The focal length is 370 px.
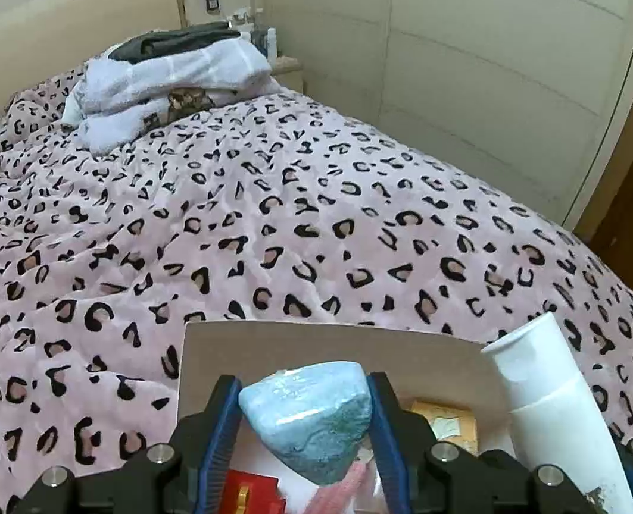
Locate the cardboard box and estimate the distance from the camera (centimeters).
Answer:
(314, 346), 15.6 centimeters

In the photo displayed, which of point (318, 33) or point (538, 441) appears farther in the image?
point (318, 33)

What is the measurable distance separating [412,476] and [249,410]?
0.05m

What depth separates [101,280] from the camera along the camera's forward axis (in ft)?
1.31

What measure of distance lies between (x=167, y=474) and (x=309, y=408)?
0.04 meters

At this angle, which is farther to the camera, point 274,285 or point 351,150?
point 351,150

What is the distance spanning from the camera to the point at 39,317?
0.35m

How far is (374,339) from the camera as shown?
0.15 metres

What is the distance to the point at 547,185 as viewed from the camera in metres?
0.94

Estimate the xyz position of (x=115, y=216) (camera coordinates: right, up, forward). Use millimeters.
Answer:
(-309, 68, 503)

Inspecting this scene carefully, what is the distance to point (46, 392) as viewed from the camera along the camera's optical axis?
282 millimetres

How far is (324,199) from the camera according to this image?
0.52 m

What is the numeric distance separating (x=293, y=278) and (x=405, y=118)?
1081 millimetres

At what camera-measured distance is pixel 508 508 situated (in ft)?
0.19

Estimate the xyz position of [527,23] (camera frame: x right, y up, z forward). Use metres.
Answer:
(0.585, 0.662, 0.737)

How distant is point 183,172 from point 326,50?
112.7 cm

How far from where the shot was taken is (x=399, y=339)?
15.6cm

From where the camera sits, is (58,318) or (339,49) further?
(339,49)
